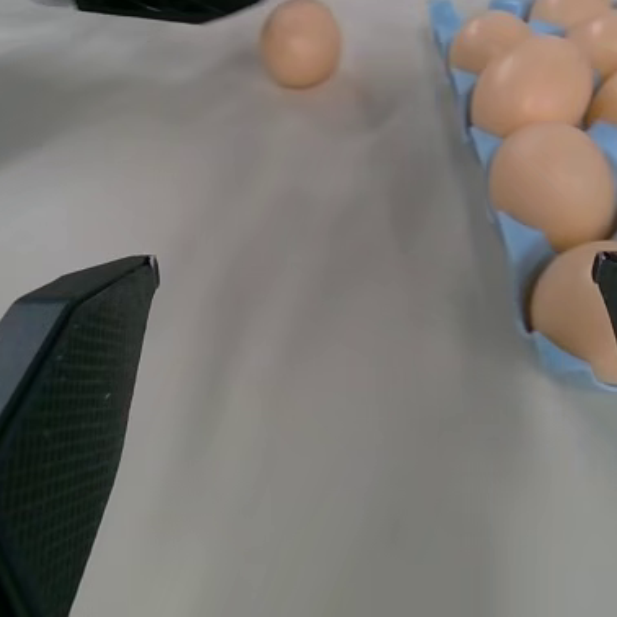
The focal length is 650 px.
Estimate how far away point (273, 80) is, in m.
0.34
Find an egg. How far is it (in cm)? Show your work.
Position in the image: (302, 39)
Opposite edges: (260, 44), (341, 44)
Size in the image = 341 - 260 = 81 px
Actual size ≈ 4.0 cm
Depth = focal length × actual size / size in the image = 650 × 4.0 / 81 = 32.1 cm
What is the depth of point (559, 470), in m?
0.17
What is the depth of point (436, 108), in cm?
32.4
